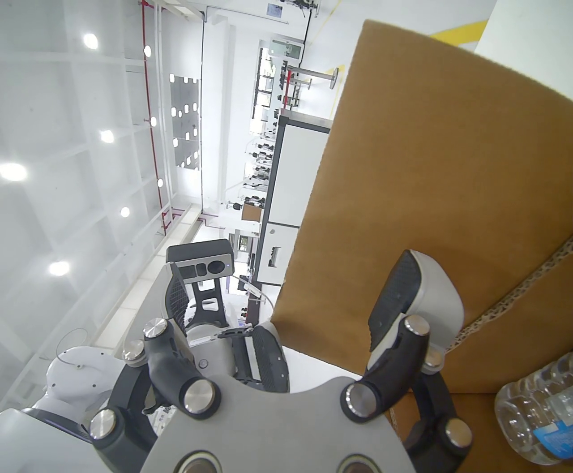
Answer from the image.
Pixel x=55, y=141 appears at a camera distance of 2.96 m.
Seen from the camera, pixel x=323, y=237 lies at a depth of 0.14 m.
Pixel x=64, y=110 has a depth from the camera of 2.99 m.
